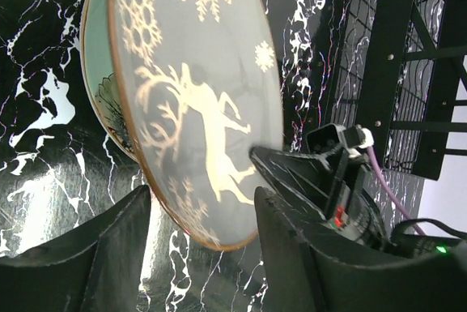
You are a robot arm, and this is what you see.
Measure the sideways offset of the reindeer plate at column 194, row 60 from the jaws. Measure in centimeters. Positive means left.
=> 0.7
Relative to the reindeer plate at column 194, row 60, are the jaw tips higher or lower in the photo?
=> lower
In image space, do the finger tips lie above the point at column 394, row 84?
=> no
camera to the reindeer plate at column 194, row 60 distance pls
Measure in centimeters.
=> 18.2
